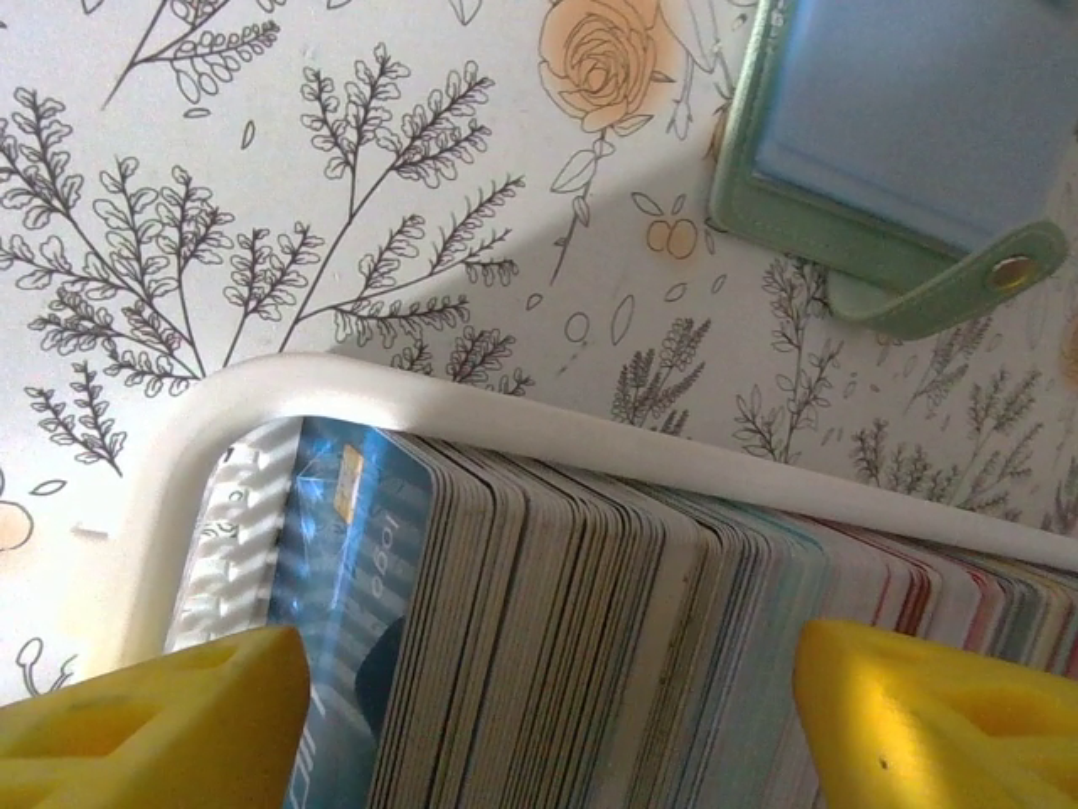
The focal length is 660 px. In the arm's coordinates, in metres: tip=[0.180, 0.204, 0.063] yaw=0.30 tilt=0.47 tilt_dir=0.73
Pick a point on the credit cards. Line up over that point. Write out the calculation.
Credit cards: pixel (674, 624)
Going straight down, the gripper lands at: (552, 654)
Offset right in the picture ≈ 0.018 m
Offset up in the picture ≈ 0.002 m
Picture right, in the arm's axes = (cos(yaw), sin(yaw)) = (cos(0.30), sin(0.30)) = (0.955, 0.296)
Picture up, in the arm's axes = (-sin(yaw), cos(yaw)) = (-0.296, 0.955)
Move = offset right × picture right + offset up × picture up = 0.018 × (0.955, 0.296) + 0.002 × (-0.296, 0.955) = (0.017, 0.007) m
New position = tip + move = (0.180, 0.204) + (0.017, 0.007) = (0.197, 0.211) m
Length of the move = √(0.017² + 0.007²) = 0.018 m
Lined up to begin with (within 0.02 m)? 0.018 < 0.02, so yes
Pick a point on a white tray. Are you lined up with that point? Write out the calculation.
White tray: pixel (506, 413)
Going straight down, the gripper lands at: (552, 654)
Offset right in the picture ≈ 0.000 m
Offset up in the picture ≈ 0.033 m
Picture right, in the arm's axes = (cos(yaw), sin(yaw)) = (cos(0.30), sin(0.30)) = (0.955, 0.296)
Picture up, in the arm's axes = (-sin(yaw), cos(yaw)) = (-0.296, 0.955)
Move = offset right × picture right + offset up × picture up = 0.000 × (0.955, 0.296) + 0.033 × (-0.296, 0.955) = (-0.010, 0.032) m
New position = tip + move = (0.180, 0.204) + (-0.010, 0.032) = (0.170, 0.236) m
Length of the move = √((-0.010)² + 0.032²) = 0.034 m
Lined up (within 0.02 m)? 0.034 ≥ 0.02, so no
